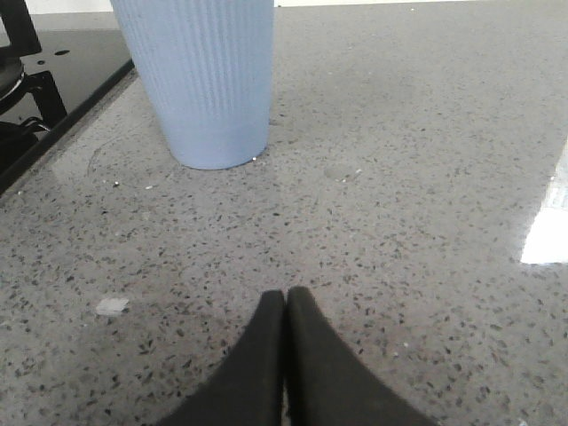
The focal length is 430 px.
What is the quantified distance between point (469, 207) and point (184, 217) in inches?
5.20

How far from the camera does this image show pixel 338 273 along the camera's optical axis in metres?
0.170

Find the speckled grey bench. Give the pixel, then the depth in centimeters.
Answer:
[400,203], 20.5 centimeters

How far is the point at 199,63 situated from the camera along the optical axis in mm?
191

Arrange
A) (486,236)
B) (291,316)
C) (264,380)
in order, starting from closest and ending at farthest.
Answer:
(264,380), (291,316), (486,236)

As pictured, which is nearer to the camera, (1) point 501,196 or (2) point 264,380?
(2) point 264,380

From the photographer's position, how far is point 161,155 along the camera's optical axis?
24.9 centimetres

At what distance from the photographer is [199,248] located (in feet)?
0.609

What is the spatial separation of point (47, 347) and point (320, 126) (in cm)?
18.6

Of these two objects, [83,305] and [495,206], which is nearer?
[83,305]

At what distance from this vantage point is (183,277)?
6.78 inches

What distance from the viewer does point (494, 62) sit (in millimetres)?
345

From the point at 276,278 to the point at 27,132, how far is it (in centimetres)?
20.1

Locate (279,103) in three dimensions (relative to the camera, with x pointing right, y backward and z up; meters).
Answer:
(-0.006, -0.300, 0.069)

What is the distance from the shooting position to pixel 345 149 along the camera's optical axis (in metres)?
0.247

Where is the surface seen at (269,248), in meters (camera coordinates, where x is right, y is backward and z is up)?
(-0.008, -0.183, -0.019)

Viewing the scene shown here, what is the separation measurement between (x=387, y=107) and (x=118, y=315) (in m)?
0.209

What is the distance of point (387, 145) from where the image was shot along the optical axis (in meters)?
0.248

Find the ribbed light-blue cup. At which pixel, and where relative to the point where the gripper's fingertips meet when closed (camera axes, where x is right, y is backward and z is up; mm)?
(204,80), offset (-38, -79, 87)
